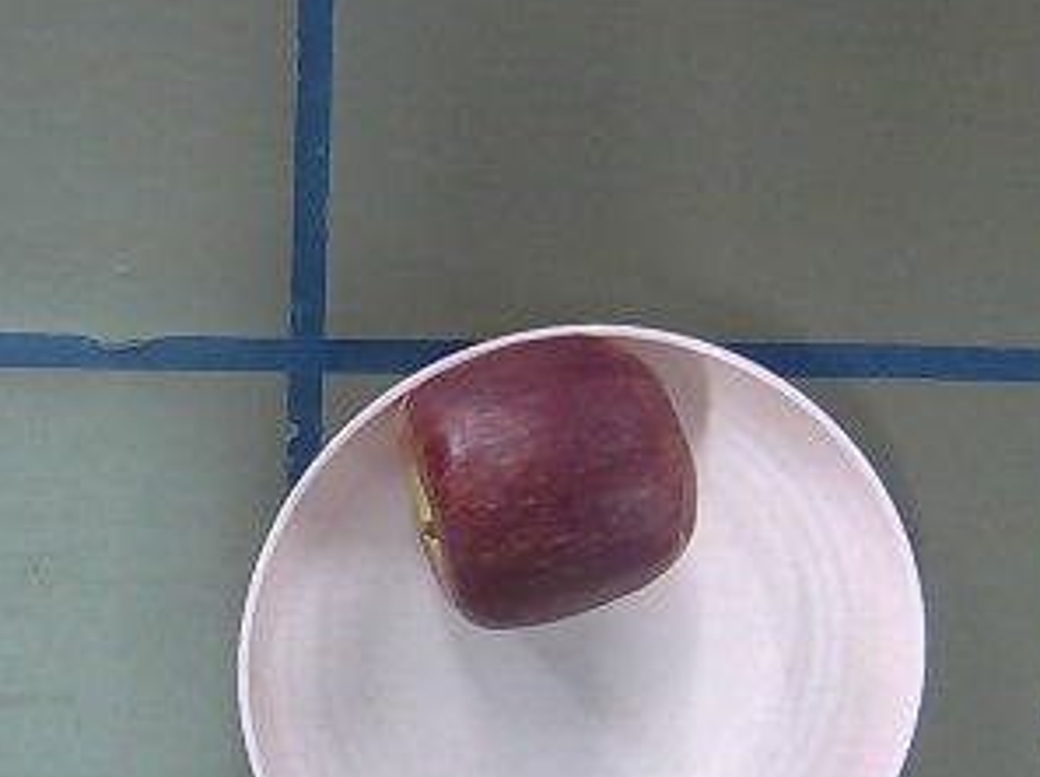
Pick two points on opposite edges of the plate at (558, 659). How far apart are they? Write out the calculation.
Physical span ≈ 19.7 cm
Edge pixels: (239, 659), (922, 659)
Span in pixels = 922 - 239 = 683 px
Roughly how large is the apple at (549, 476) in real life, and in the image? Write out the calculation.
Physical span ≈ 7.0 cm
Edge pixels: (418, 510), (689, 442)
Span in pixels = sqrt((689 - 418)^2 + (510 - 442)^2) = 279 px
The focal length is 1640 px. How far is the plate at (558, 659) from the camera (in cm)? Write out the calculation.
Distance = focal length * physical span / span in pixels = 1640 * 19.7 / 683 = 47.3 cm
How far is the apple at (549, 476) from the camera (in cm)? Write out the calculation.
Distance = focal length * physical span / span in pixels = 1640 * 7.0 / 279 = 41.1 cm
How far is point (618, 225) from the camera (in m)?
0.471
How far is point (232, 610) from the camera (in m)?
0.492
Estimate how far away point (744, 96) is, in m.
0.464
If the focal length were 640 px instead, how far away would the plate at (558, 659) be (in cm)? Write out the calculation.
Distance = focal length * physical span / span in pixels = 640 * 19.7 / 683 = 18.5 cm
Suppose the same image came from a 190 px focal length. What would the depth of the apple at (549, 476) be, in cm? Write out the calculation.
Distance = focal length * physical span / span in pixels = 190 * 7.0 / 279 = 4.8 cm
